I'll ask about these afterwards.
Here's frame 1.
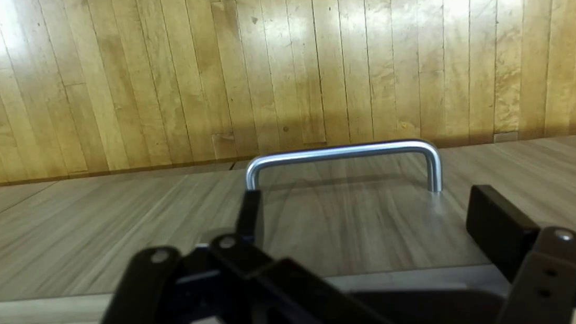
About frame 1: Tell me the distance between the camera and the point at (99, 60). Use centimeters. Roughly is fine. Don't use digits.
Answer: eighty-nine centimetres
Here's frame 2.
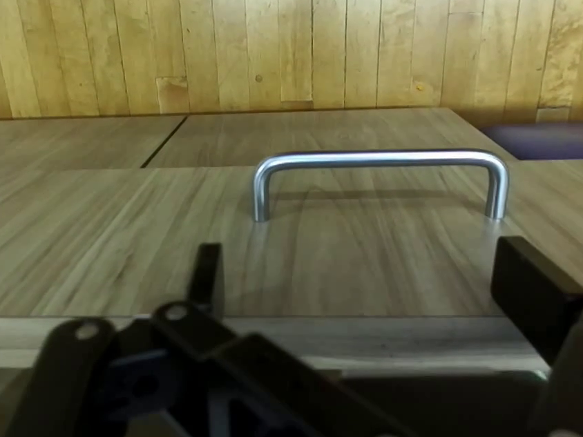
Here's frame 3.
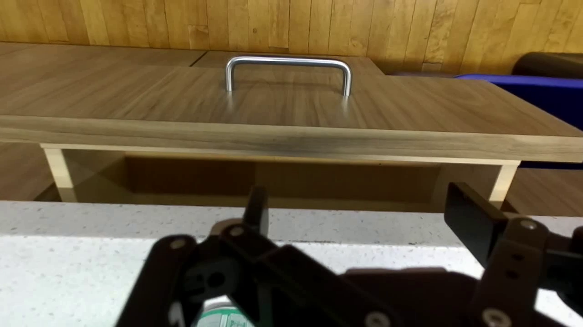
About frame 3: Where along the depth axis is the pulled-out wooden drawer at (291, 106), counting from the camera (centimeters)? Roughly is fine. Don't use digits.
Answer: twenty-six centimetres
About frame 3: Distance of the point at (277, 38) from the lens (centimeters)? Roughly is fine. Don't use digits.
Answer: ninety-five centimetres
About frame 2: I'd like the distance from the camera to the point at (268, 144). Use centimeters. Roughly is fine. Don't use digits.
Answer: sixty-seven centimetres
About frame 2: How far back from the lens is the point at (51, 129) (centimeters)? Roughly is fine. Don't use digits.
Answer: seventy-six centimetres
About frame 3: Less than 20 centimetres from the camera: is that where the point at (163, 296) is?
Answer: yep
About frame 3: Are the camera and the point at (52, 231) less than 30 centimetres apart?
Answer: yep
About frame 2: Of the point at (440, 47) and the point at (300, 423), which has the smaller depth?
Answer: the point at (300, 423)
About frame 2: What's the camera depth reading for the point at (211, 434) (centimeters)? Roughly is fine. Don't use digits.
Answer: ten centimetres
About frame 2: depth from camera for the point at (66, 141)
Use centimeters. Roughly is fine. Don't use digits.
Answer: sixty-nine centimetres
